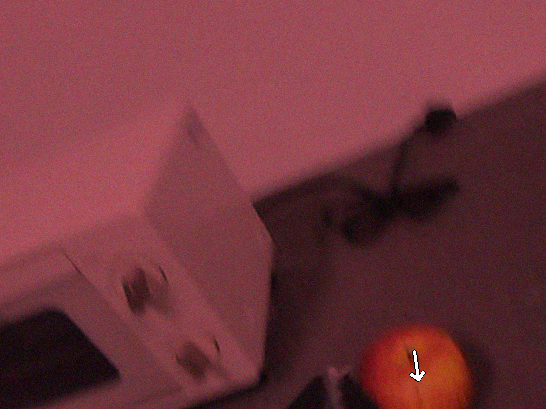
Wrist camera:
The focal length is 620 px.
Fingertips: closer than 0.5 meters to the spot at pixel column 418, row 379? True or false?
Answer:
True
